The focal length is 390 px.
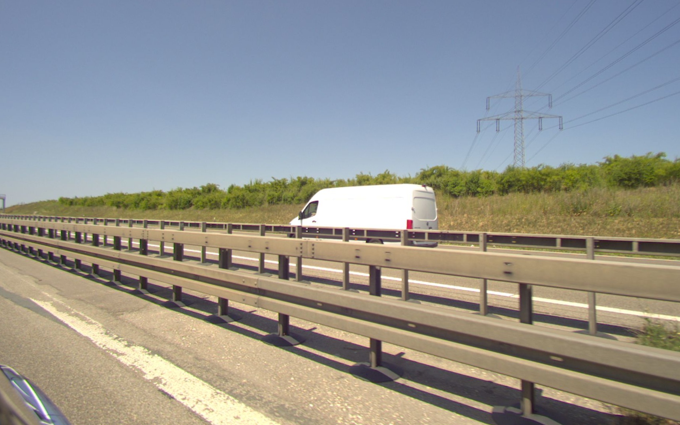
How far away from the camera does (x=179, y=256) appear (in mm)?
11812

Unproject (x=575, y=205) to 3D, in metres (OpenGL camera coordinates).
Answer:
(15.40, 0.43, -25.48)

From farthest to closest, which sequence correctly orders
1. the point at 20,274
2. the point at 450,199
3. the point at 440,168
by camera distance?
the point at 440,168, the point at 450,199, the point at 20,274

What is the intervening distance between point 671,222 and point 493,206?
56.5 feet

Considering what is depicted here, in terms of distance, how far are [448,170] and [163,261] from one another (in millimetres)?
29720

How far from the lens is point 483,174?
35.3 metres

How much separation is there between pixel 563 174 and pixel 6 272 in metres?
30.9

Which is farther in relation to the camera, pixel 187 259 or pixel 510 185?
pixel 510 185

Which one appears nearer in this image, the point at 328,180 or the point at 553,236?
the point at 553,236

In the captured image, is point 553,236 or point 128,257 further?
point 128,257

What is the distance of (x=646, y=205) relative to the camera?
923 inches

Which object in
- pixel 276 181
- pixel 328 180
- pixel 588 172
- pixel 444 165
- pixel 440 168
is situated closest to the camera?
pixel 588 172

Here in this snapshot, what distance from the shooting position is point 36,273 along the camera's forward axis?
9.58m

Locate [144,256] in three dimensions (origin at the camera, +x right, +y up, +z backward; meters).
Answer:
(-6.51, -1.42, -13.32)

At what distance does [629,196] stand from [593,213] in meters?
2.57

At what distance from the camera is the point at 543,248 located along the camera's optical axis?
5099 millimetres

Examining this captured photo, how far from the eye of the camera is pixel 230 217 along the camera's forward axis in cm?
5170

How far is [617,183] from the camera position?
26.4 metres

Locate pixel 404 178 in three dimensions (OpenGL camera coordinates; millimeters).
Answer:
(6299, 3221, -38415)

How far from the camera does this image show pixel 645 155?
27.5 meters

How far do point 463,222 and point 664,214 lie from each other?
18.4 metres

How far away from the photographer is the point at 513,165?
31712 millimetres

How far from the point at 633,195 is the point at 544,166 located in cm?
649
